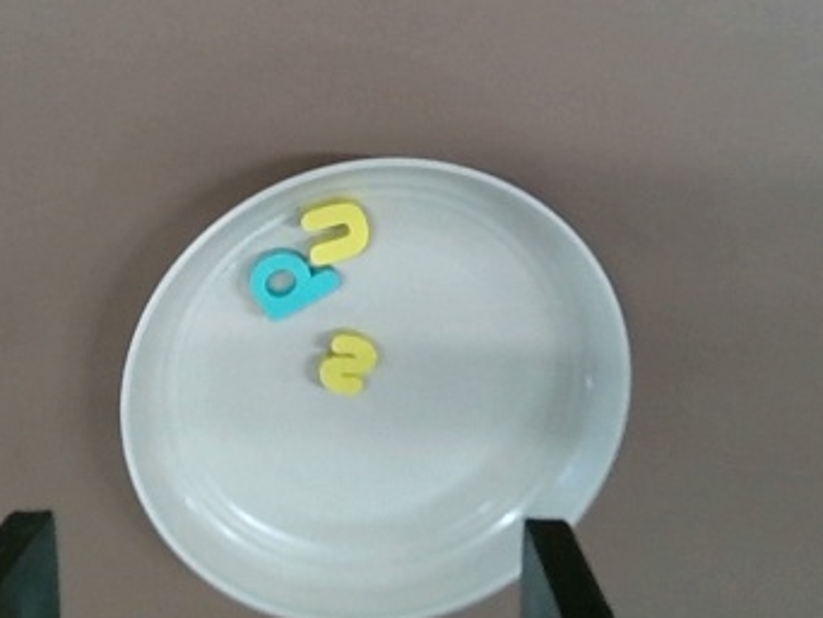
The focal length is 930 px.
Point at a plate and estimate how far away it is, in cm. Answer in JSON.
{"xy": [369, 508], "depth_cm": 39.3}
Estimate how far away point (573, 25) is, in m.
0.358
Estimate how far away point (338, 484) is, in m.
0.389
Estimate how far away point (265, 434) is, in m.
0.377
